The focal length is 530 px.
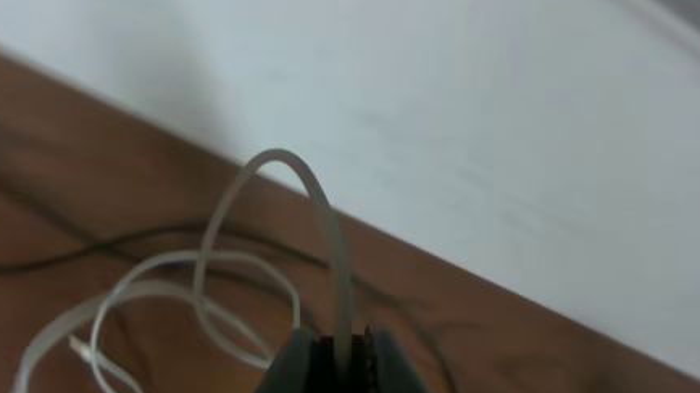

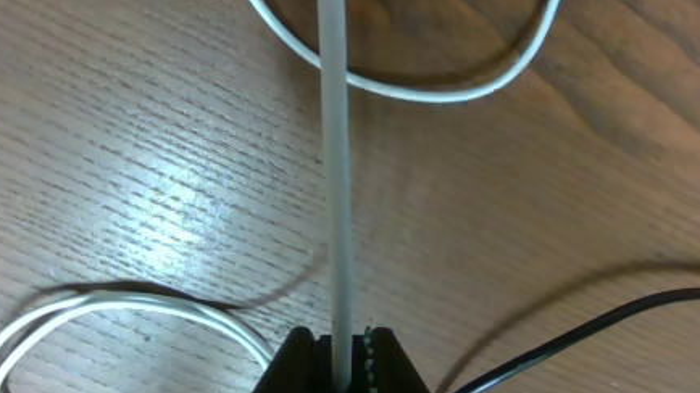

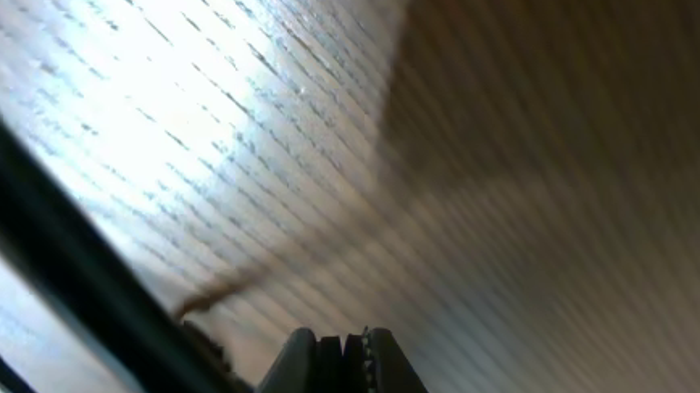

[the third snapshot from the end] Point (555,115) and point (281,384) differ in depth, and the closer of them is point (281,384).
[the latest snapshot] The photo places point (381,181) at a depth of 11.8 centimeters.
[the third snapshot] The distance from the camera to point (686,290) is 14.3 centimeters.
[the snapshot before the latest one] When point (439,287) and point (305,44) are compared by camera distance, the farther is point (439,287).
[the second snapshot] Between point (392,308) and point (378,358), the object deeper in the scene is point (392,308).
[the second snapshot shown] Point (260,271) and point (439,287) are 6.4 centimeters apart.
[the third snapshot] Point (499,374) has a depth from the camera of 17.5 centimeters.
